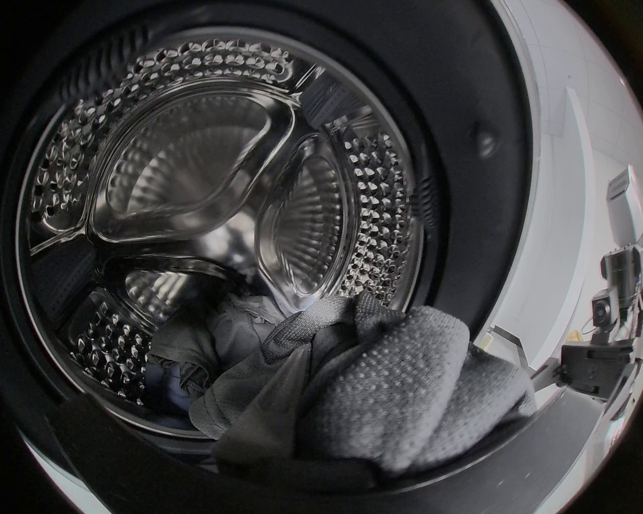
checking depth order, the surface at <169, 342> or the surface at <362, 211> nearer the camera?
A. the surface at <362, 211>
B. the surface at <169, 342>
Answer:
B.
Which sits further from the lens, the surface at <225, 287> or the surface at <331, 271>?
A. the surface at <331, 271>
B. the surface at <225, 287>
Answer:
A.
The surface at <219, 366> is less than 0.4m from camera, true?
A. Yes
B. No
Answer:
A.
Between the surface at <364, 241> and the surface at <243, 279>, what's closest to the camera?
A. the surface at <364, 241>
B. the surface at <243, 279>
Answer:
B.
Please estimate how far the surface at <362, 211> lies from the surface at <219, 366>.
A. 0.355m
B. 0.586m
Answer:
A.
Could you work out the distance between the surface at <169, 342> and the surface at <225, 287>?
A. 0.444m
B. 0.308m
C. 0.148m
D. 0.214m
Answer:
C.
